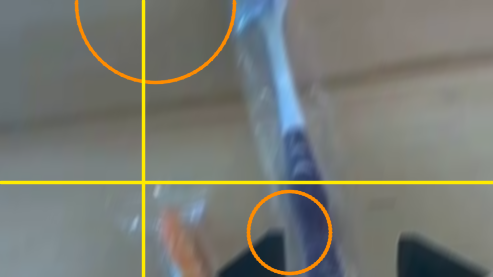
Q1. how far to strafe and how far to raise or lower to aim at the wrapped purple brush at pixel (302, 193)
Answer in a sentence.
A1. Relative to where the gripper currently aims, the wrapped purple brush at pixel (302, 193) lies 0.4 inches to the left and 0.1 inches up.

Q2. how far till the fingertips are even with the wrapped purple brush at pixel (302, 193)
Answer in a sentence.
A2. The remaining forward travel before the fingers are even with the wrapped purple brush at pixel (302, 193) is 1.2 inches.

